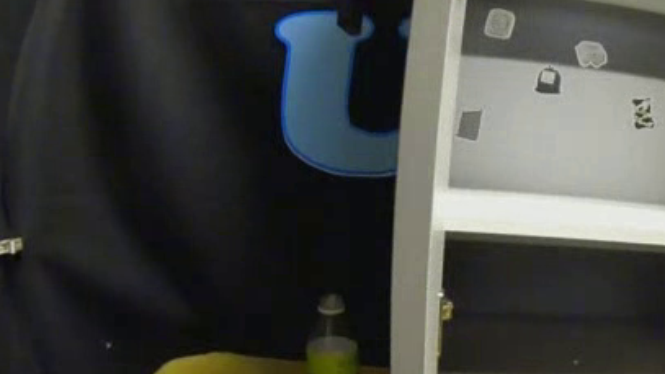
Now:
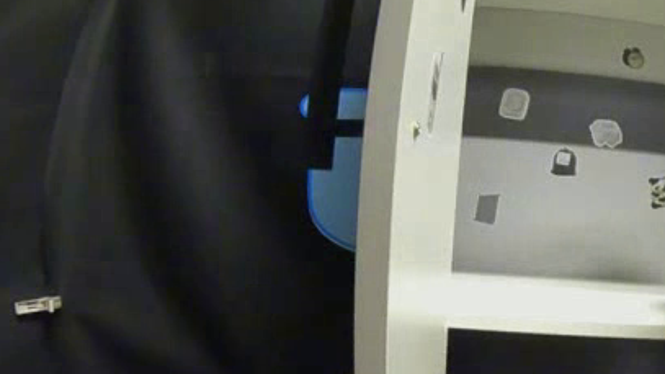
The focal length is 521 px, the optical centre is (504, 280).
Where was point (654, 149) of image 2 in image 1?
[638, 71]
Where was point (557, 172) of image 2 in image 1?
[541, 90]
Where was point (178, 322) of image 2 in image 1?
[145, 259]
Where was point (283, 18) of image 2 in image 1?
out of view
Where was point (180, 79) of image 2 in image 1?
[150, 8]
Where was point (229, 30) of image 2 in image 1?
out of view
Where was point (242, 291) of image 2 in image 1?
[211, 222]
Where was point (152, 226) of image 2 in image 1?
[117, 159]
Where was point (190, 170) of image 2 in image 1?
[158, 99]
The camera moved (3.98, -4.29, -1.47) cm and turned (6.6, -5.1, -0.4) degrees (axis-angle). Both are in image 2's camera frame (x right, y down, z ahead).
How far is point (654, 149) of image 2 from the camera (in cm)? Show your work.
Same point in image 1: (638, 71)
Lens distortion: too large to triangulate
Estimated depth ~ 71.1 cm
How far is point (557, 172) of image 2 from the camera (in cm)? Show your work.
Same point in image 1: (541, 90)
Lens distortion: too large to triangulate
Estimated depth ~ 71.7 cm
